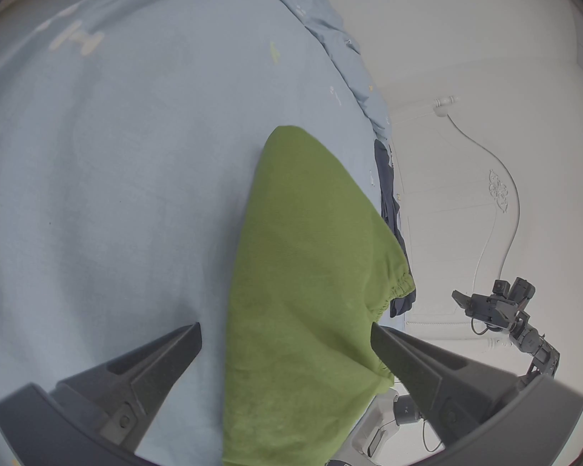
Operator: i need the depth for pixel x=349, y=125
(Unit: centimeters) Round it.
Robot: 39 centimeters.
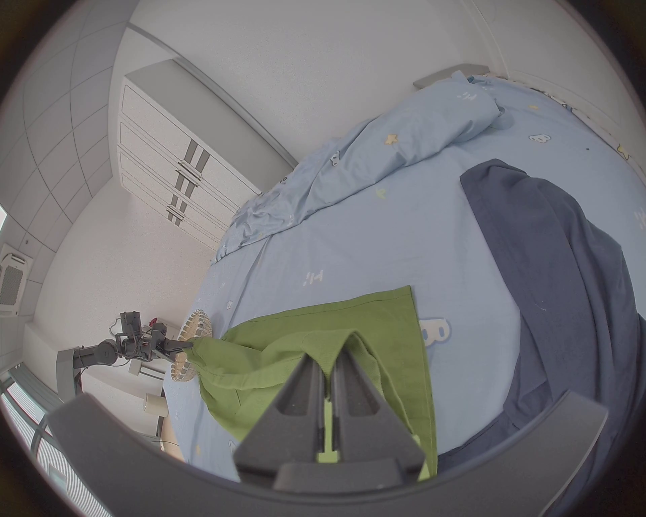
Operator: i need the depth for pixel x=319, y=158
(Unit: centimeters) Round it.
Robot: 57 centimeters.
